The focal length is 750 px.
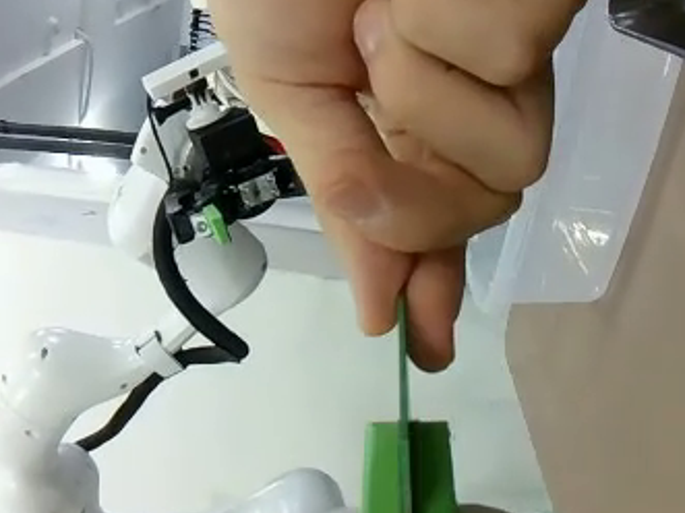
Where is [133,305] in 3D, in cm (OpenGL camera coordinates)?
(-54.4, -12.5, -189.0)

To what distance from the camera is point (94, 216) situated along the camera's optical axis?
6.428 ft

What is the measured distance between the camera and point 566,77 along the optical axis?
468 millimetres

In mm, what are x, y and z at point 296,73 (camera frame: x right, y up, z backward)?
(-12, 45, -180)

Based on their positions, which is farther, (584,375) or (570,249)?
(584,375)

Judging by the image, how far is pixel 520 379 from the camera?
2.584 ft

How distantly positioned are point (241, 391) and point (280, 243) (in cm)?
42.6

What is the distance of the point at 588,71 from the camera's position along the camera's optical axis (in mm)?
469

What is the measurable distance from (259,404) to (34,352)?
1313 mm

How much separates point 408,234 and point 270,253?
1784 millimetres

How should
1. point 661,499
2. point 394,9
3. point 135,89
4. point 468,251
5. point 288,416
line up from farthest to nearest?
1. point 135,89
2. point 288,416
3. point 468,251
4. point 661,499
5. point 394,9

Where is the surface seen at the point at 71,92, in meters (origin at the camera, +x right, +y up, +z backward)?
(-1.476, 0.884, -3.807)

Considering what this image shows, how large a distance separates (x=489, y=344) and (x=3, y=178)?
149.4 cm

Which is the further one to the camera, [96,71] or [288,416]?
[96,71]

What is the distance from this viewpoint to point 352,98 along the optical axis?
185 millimetres

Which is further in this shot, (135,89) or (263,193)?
(135,89)

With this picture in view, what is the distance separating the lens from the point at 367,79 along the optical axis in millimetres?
184

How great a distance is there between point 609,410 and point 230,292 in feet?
1.269

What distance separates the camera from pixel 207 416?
81.71 inches

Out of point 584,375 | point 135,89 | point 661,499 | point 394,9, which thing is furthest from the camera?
point 135,89

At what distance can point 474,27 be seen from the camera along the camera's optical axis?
0.154 metres

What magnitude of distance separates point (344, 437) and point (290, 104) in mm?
1965

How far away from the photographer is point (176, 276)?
0.650 meters
